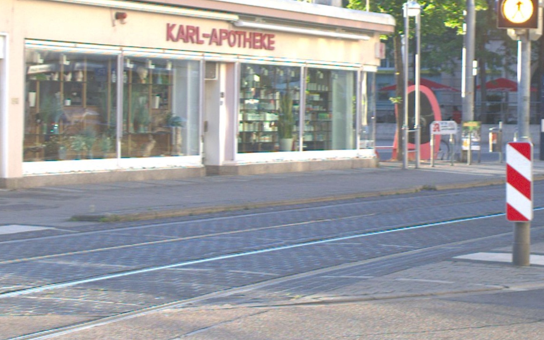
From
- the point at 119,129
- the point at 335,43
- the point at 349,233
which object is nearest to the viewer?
the point at 349,233

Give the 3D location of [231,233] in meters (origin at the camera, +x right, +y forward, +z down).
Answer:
(-0.47, 18.64, 0.72)

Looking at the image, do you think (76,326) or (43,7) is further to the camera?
(43,7)

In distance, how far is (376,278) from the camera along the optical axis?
531 inches

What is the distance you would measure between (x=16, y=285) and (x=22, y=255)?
2.65 metres

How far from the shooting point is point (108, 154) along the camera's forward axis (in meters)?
31.2

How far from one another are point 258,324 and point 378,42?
105 ft

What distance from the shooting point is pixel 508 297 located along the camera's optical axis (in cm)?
1275

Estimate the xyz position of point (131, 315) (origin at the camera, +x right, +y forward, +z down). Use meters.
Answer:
(-0.95, 11.01, 0.98)

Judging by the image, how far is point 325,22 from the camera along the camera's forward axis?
3882 centimetres

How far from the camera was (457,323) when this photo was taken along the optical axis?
1115 centimetres

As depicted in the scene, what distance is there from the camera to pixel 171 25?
3294 centimetres

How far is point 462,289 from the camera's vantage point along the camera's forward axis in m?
13.0

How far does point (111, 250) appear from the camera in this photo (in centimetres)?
1607

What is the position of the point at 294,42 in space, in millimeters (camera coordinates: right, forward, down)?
(527, 37879, -2955)

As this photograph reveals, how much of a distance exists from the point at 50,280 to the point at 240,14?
882 inches

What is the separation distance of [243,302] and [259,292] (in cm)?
70

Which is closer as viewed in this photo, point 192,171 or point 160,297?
point 160,297

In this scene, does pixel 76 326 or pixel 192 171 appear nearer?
pixel 76 326

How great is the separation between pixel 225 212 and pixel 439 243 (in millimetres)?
5957

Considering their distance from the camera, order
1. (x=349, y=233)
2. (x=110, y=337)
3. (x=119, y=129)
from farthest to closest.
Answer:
(x=119, y=129)
(x=349, y=233)
(x=110, y=337)

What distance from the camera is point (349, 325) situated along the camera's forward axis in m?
10.7

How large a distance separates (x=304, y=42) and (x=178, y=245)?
21.9 metres
